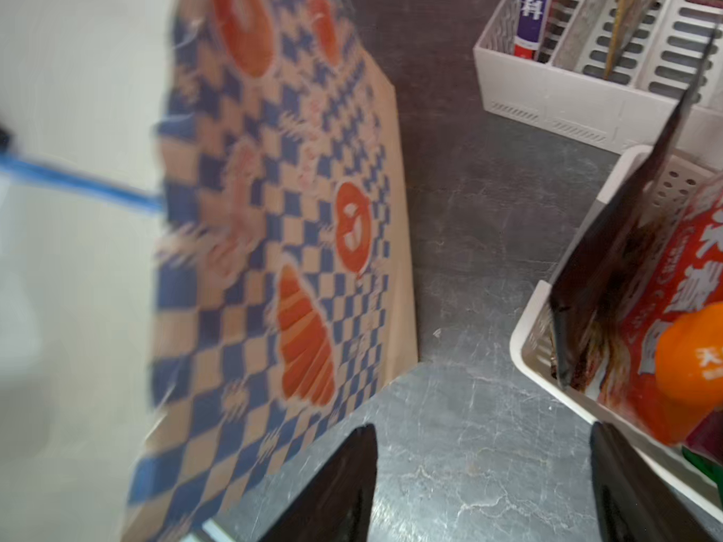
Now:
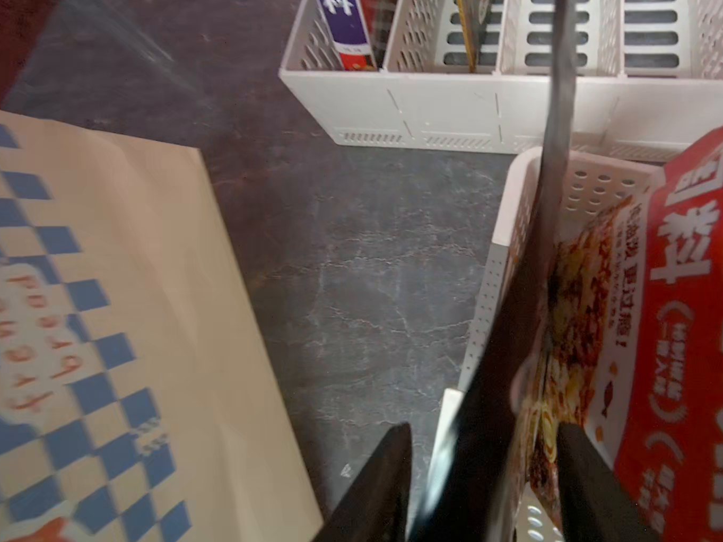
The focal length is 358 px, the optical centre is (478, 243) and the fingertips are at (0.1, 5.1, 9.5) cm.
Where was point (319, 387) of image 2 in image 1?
[431, 272]
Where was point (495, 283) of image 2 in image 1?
[587, 226]
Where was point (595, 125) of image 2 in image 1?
[694, 148]
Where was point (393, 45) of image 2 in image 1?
[559, 48]
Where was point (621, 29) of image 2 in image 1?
out of view
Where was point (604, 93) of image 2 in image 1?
[710, 122]
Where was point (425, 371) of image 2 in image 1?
[510, 286]
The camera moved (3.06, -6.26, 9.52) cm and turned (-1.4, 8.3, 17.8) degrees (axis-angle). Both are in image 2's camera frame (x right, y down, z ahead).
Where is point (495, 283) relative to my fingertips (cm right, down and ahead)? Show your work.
In image 1: (587, 226)
Lens distortion: small
With the camera's turn undone = (587, 226) rotated by (1.4, -8.3, -17.8) degrees = (522, 194)
Parallax in y = 194 - 283 = -89 px
Pixels from centre = 194 - 243 = -49 px
Depth = (focal length · move down - pixels from centre · move ahead) / parallax = (358 · (-6.26) - (-49) · 9.52) / (-89) = (-2241.08 - (-466.48)) / (-89) = -1774.6 / (-89) = 19.9 cm
Right of the camera = (x - centre x) · depth / focal length = (495 - 478) · 19.9 / 358 = 0.9 cm
Down from the camera = (y - centre y) · depth / focal length = (283 - 243) · 19.9 / 358 = 2.2 cm
From the fingertips = (right, down, depth) - fingertips = (0.9, 2.2, 19.9) - (0.1, 5.1, 9.5) = (0.8, -2.9, 10.4) cm
Between the fingers? no
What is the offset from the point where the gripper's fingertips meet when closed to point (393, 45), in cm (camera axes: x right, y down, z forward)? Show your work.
In image 1: (559, 48)
Lens distortion: small, but non-square pixels can throw off triangulation
Depth ≈ 26.2 cm
Right of the camera ≈ -6.2 cm
Down from the camera ≈ -13.5 cm
From the fingertips = (right, down, depth) - fingertips = (-6.2, -13.5, 26.2) - (0.1, 5.1, 9.5) = (-6.3, -18.6, 16.7) cm
Between the fingers? no
